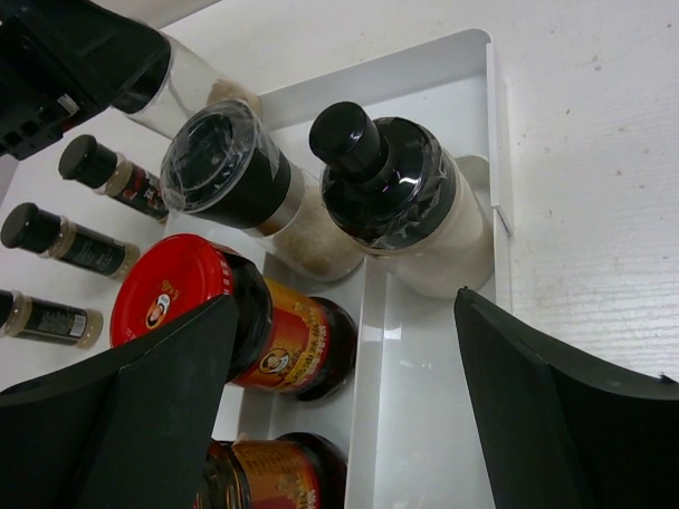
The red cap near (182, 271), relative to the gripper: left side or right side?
left
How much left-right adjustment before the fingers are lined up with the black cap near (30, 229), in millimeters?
left: 259 millimeters
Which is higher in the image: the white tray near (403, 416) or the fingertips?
the fingertips
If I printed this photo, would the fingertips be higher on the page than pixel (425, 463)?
yes
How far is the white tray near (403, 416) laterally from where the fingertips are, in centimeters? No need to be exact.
right: 3 centimeters
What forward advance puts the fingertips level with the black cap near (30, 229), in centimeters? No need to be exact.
16 centimeters
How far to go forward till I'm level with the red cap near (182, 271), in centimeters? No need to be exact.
3 centimeters
